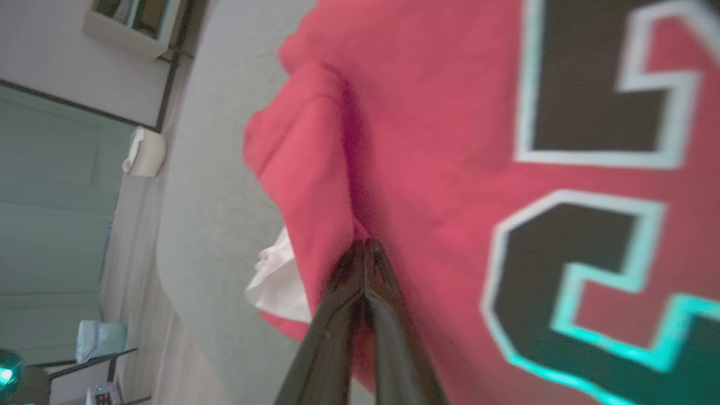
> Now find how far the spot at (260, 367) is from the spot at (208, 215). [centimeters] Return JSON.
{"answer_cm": 17.6}
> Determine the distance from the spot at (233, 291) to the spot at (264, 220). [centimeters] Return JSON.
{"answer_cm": 8.3}
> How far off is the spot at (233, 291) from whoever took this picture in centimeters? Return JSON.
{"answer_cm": 24.9}
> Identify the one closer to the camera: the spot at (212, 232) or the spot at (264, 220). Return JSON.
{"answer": "spot at (264, 220)"}
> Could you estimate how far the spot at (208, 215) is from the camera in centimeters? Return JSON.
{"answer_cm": 30.9}
